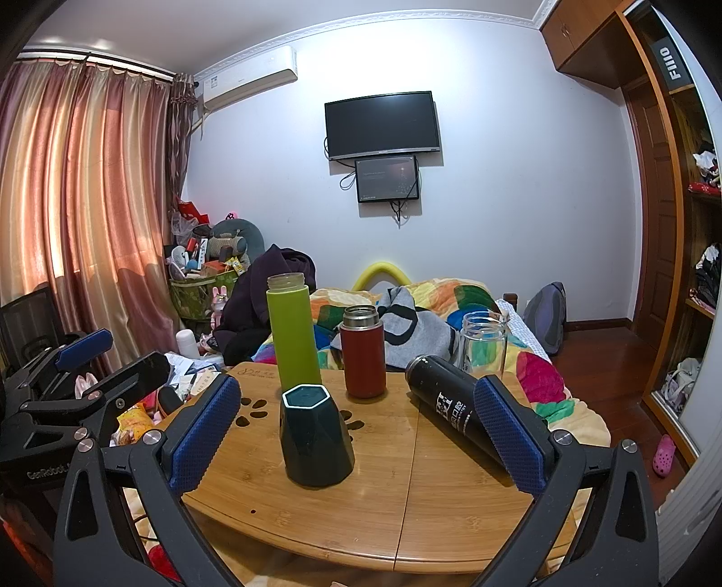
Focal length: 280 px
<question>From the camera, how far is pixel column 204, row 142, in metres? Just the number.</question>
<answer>1.925</answer>
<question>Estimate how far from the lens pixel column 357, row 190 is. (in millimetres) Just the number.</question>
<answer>1745</answer>
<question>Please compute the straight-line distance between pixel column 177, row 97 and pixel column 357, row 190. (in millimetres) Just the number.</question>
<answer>1890</answer>
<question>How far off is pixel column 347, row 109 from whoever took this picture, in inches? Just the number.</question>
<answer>62.2</answer>
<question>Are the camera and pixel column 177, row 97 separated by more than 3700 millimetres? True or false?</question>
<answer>false</answer>
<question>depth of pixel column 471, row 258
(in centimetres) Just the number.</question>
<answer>176.3</answer>
